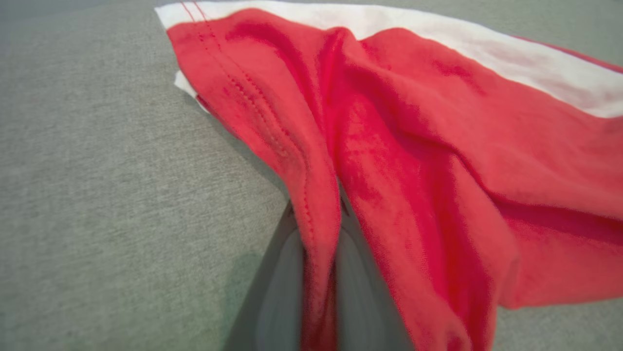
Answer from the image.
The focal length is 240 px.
How far is it from the red garment at 418,146 over to the surface at 198,327?

11.4 cm

Looking at this photo, what's the depth of the red garment at 418,146?

11.1 cm

What's the as-the-crow-flies distance from the surface at 120,79 to the surface at 498,190?

17.8 cm

If I drew a straight line from the surface at 391,128 to the surface at 100,25, how long would it be?

16.2 cm

If I'm looking through this camera, how far away is the surface at 120,79?

10.9 cm

Find the depth of the surface at 182,339.

7.6 cm

distance camera the surface at 498,190

10.1 cm

